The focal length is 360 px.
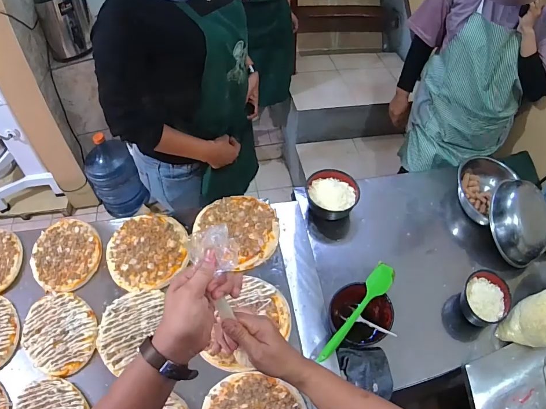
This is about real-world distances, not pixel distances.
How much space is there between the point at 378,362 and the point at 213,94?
69.1 cm

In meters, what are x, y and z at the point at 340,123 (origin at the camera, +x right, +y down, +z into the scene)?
(0.339, -0.397, 1.701)

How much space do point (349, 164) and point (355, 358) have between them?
3.559ft

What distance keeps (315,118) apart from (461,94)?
797 mm

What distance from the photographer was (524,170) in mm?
1029

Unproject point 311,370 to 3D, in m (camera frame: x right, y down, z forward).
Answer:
(0.053, 0.214, 0.423)

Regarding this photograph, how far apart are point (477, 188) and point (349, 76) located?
1.05 m

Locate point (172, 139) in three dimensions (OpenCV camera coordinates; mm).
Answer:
(-220, -144, 751)

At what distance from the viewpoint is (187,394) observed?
0.62 metres

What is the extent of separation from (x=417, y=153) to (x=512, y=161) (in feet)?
1.32

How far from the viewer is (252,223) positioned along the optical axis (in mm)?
823

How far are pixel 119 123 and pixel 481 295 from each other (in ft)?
3.07

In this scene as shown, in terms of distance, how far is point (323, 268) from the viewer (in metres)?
0.85

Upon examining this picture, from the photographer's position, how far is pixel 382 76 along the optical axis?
1.78m

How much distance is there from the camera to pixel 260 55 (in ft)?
4.54

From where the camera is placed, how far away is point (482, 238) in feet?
3.13

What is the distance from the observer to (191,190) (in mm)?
973

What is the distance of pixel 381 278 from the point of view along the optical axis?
2.446 ft
